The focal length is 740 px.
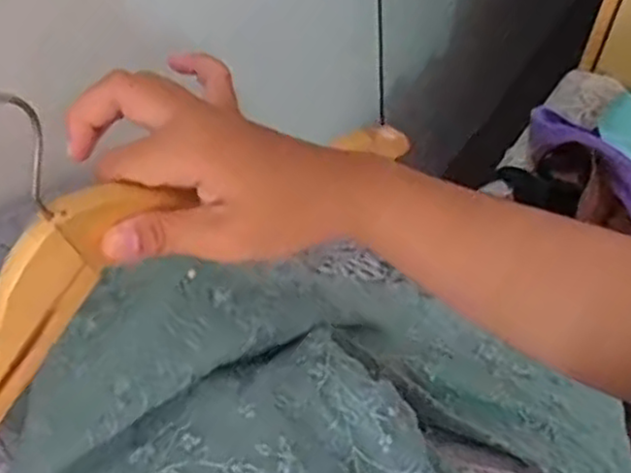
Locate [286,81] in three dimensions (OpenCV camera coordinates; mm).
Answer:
(-38, -201, 962)

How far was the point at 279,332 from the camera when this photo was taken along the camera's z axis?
49.2 centimetres

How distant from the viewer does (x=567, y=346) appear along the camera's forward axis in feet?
1.171

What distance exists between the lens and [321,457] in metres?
0.452

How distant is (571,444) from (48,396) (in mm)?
389

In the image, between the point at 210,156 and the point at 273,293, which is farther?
the point at 273,293

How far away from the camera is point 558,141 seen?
856mm

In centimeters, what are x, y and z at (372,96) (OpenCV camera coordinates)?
(7.4, -18.4, 97.4)

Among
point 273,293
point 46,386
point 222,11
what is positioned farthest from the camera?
point 222,11

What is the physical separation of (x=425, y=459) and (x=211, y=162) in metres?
0.258

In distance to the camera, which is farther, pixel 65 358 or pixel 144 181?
pixel 65 358

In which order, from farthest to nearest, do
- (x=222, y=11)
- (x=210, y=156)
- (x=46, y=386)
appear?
(x=222, y=11)
(x=46, y=386)
(x=210, y=156)

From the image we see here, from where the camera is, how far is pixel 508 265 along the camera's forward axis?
1.137ft

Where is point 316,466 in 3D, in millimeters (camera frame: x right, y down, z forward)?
(1, 142, 449)

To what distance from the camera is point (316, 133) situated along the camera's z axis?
100.8 centimetres

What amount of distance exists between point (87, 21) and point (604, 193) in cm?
56.7

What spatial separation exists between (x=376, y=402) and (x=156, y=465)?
14.0 cm

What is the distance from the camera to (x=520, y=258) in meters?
0.346

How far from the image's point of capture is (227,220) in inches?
12.18

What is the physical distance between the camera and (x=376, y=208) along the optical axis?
32.8cm

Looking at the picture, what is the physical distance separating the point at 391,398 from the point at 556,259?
0.169 meters

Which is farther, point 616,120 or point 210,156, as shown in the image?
point 616,120

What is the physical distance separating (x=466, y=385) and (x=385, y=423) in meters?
0.133
